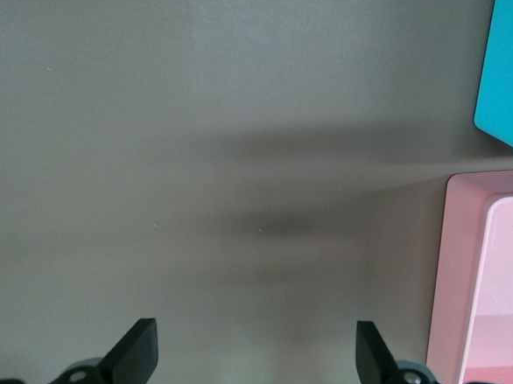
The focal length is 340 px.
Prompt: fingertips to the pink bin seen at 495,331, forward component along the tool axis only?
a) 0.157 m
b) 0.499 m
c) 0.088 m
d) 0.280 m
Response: d) 0.280 m

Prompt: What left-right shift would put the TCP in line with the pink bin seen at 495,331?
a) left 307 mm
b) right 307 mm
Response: b) right 307 mm

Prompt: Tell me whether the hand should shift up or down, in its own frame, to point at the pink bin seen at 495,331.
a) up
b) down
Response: b) down

